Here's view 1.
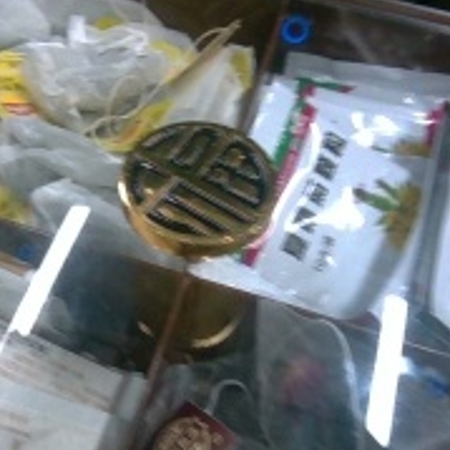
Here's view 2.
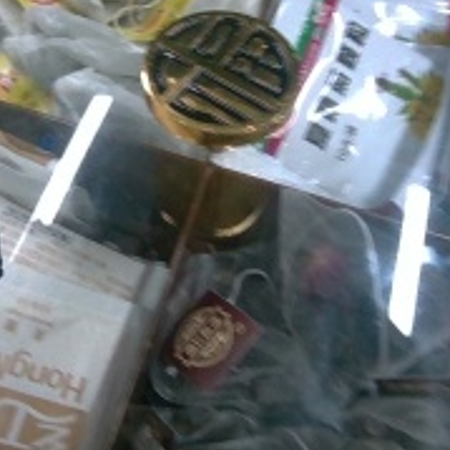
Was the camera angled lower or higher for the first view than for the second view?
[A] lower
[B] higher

[B] higher

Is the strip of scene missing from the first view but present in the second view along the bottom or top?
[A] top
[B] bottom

[B] bottom

